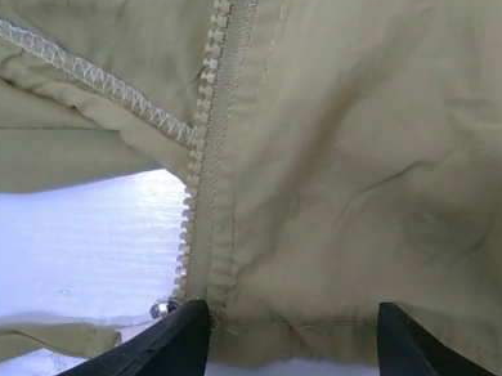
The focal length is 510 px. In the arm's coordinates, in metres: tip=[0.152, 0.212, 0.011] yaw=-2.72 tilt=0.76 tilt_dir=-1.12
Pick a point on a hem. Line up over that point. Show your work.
Hem: at (313, 338)
Spot straight below the gripper: (291, 314)
Gap right in the picture ≈ 0.006 m
Gap up in the picture ≈ -0.006 m
Picture right, in the arm's axes = (cos(yaw), sin(yaw)) = (cos(-2.72), sin(-2.72)) = (-0.912, -0.409)
Picture up, in the arm's axes = (-sin(yaw), cos(yaw)) = (0.409, -0.912)
Move = gap right × picture right + gap up × picture up = 0.006 × (-0.912, -0.409) + (-0.006) × (0.409, -0.912) = (-0.008, 0.003) m
Goal = tip + move = (0.152, 0.212) + (-0.008, 0.003) = (0.144, 0.215) m
Length of the move = √((-0.008)² + 0.003²) = 0.009 m
Lined up already (within 0.02 m)? 0.009 < 0.02, so yes
